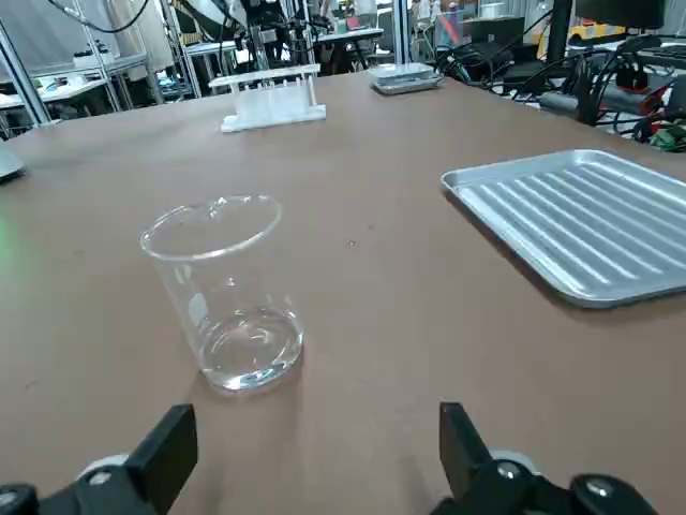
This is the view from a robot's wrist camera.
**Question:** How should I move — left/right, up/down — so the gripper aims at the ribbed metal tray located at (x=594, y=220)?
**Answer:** 23.1 centimeters to the right, 6.4 centimeters up.

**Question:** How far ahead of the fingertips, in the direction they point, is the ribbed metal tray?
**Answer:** 22.2 centimeters.

